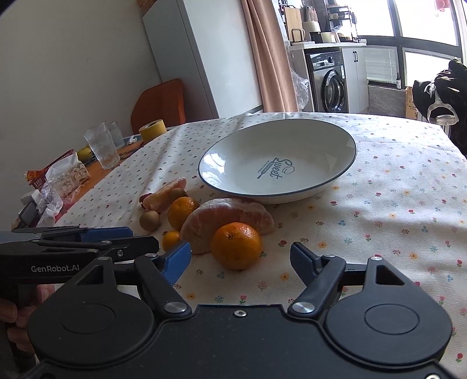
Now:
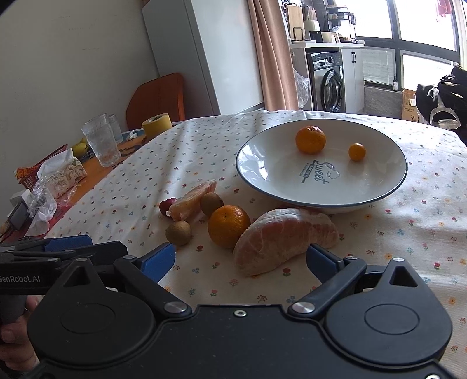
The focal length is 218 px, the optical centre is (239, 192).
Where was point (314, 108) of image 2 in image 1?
[315, 109]
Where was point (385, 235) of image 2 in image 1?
[325, 225]
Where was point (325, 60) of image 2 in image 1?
[325, 61]
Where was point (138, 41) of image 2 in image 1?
[140, 49]
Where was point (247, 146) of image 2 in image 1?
[213, 148]
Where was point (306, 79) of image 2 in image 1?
[306, 80]
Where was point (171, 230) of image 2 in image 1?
[142, 218]
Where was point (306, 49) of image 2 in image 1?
[305, 51]
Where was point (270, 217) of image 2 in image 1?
[206, 205]
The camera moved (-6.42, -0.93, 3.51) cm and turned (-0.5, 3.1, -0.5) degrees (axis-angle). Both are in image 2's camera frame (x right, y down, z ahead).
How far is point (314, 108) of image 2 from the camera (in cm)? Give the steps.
Match in image 1: (315, 109)
Lens distortion: too large to triangulate
Estimated depth ≈ 150.9 cm
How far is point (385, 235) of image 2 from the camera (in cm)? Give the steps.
Match in image 1: (325, 225)
Lens distortion: too large to triangulate
Estimated depth ≈ 16.5 cm
